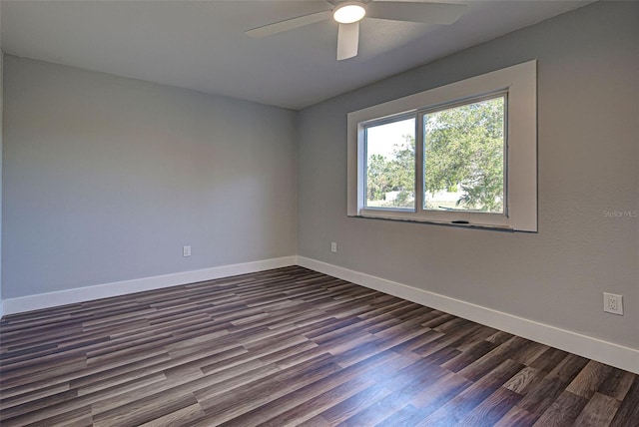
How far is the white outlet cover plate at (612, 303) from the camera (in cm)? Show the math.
Endpoints: (612, 293), (612, 314)
Real size ≈ 13.0 cm
Apparent size = 314 - 293 = 21 px
Focal length ≈ 310 px
Distance from the camera = focal length * real size / apparent size = 310 * 13.0 / 21 = 191.9 cm
